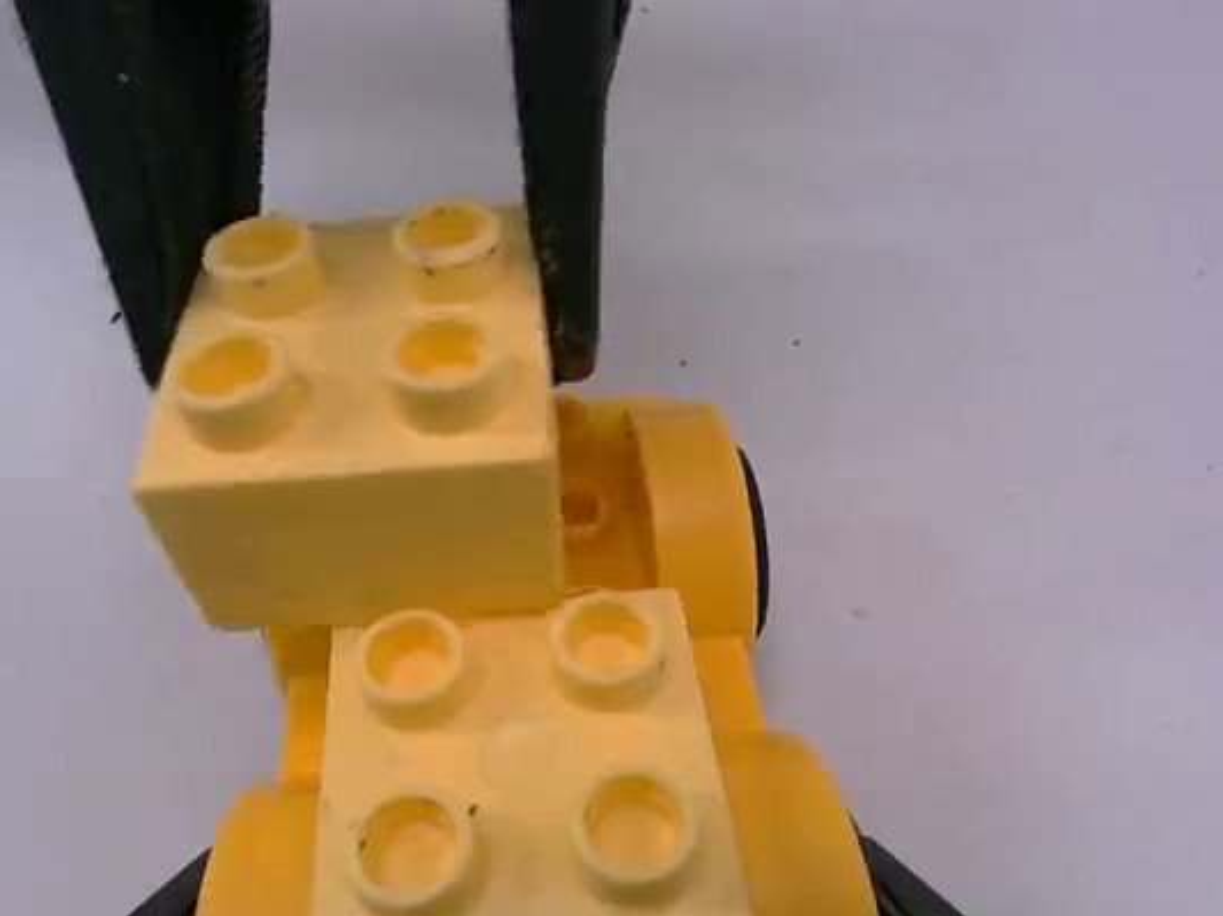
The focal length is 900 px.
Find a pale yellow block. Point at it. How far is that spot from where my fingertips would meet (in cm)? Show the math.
Where the fingertips would meet: at (555, 891), depth ≈ 9.5 cm
Pale yellow block: at (533, 912), depth ≈ 6.5 cm
Ahead = object depth - fingertip depth = 6.5 - 9.5 = -3.0 cm
Right of the fingertips ≈ -0.2 cm
Down from the fingertips ≈ -0.9 cm
Straight-line distance = √(ahead² + right² + down²) = √((-3.0)² + (-0.2)² + (-0.9)²) = 3.1 cm
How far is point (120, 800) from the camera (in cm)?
11.5
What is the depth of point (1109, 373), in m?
0.155
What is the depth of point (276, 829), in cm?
7.5
